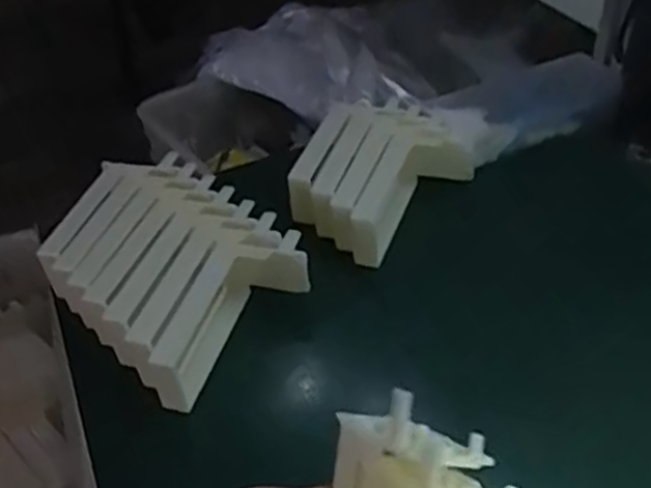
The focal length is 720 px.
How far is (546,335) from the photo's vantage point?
65.0cm

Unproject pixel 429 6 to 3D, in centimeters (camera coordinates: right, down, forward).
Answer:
(15.5, -35.6, 109.1)

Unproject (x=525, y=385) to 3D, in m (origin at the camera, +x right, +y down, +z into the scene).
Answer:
(0.174, 0.125, 0.649)

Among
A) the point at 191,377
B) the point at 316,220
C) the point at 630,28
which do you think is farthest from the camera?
the point at 630,28

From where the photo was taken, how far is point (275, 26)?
3.892ft

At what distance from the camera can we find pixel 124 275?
51.8 cm

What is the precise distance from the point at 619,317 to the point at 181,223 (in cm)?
37.7

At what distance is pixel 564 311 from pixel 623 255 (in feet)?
0.226

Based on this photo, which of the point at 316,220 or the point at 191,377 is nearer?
the point at 191,377

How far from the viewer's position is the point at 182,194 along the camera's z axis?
585mm

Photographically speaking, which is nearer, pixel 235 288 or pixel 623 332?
pixel 235 288

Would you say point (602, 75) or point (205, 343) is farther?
point (602, 75)

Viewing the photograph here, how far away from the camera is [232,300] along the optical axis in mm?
539

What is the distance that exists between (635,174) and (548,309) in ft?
0.462

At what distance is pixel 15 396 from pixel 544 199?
0.594 m

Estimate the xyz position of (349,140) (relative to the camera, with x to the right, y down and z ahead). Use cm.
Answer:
(2.1, -9.1, 63.1)

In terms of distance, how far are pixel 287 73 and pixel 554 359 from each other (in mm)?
634

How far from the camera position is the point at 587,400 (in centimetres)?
62.9

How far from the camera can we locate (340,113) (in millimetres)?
662

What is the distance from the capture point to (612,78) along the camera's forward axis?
712 millimetres

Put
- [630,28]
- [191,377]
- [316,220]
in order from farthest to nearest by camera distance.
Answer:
[630,28]
[316,220]
[191,377]

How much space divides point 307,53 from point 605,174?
55.5 cm

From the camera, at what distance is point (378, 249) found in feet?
1.885
